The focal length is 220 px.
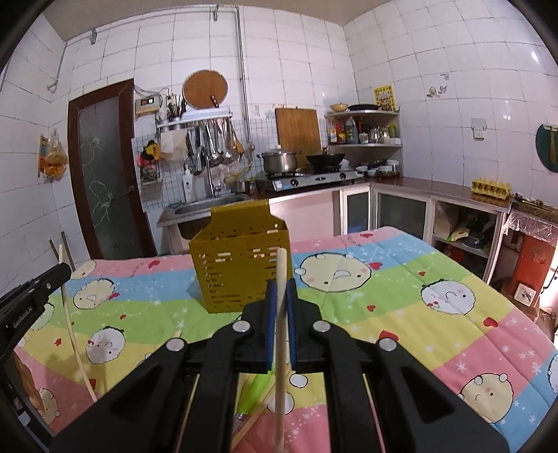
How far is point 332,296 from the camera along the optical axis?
1.115 ft

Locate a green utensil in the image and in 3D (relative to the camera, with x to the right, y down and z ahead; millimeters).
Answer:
(256, 390), at (-26, 180, 189)

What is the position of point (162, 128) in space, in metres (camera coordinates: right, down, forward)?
(-0.858, -0.738, 1.280)

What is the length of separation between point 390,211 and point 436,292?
4.478 feet

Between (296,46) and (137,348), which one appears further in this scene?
(296,46)

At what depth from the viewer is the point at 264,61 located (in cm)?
151.9

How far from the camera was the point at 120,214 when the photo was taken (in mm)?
1384

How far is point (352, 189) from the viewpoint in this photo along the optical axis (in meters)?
1.52

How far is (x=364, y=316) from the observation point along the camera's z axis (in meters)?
0.28

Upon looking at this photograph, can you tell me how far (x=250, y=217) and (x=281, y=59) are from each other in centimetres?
199.4

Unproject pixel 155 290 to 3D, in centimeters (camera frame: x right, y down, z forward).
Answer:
(-27.0, 13.4, 39.7)

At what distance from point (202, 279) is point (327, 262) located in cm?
25.4

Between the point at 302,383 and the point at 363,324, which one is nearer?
the point at 302,383

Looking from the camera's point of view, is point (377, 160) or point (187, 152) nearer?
point (187, 152)

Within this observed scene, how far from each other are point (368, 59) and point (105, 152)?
106.47 inches

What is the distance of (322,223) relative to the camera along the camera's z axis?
154.1 centimetres

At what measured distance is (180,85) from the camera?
1.30 metres

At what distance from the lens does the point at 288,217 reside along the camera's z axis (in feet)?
4.61
